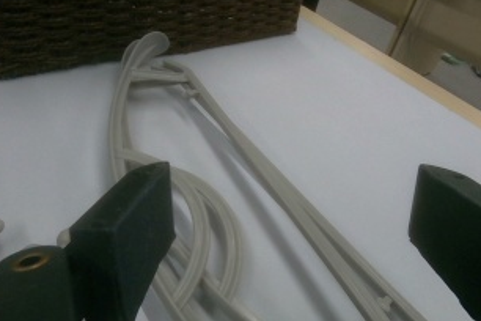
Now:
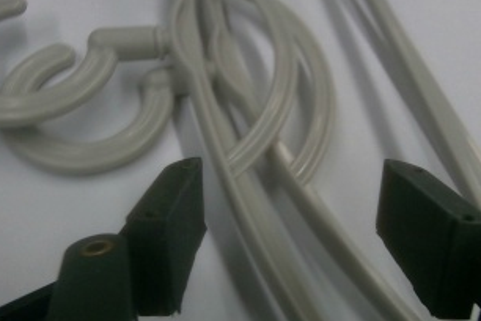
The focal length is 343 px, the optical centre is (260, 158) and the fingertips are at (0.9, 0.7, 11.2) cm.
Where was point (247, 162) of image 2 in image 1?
[188, 294]
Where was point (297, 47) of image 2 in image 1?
[200, 194]
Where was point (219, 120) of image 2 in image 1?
[160, 269]
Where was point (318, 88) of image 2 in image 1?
[223, 217]
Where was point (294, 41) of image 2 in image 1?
[197, 191]
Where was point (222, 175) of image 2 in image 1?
[171, 311]
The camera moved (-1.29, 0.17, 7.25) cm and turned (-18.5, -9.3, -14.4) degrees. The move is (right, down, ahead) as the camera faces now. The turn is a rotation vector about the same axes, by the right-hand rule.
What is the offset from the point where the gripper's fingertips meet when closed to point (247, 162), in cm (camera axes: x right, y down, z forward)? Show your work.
Same point in image 1: (188, 294)
Lens distortion: small, but the parallax is too slight for a reliable depth
Depth ≈ 13.3 cm
Right of the camera = (x − centre x) × depth ÷ focal length = (247 − 260) × 13.3 ÷ 343 = -0.5 cm
Down from the camera = (y − centre y) × depth ÷ focal length = (162 − 158) × 13.3 ÷ 343 = 0.2 cm
From the fingertips = (right, down, depth) − fingertips = (-0.5, 0.2, 13.3) − (0.9, 0.7, 11.2) = (-1.4, -0.5, 2.1) cm
Between the fingers? no
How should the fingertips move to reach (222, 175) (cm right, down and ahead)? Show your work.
Same point in image 1: (171, 311)
Lens distortion: small
Corrected for the turn = (171, 311) rotated by (18.5, 9.3, 14.4) degrees = (214, 172)
Disparity in x = 214 − 222 = -8 px, too small to triangulate
Depth ≈ 12.7 cm
Right of the camera = (x − centre x) × depth ÷ focal length = (222 − 260) × 12.7 ÷ 343 = -1.4 cm
Down from the camera = (y − centre y) × depth ÷ focal length = (175 − 158) × 12.7 ÷ 343 = 0.6 cm
From the fingertips = (right, down, depth) − fingertips = (-1.4, 0.6, 12.7) − (0.9, 0.7, 11.2) = (-2.3, -0.1, 1.5) cm
Between the fingers? maybe
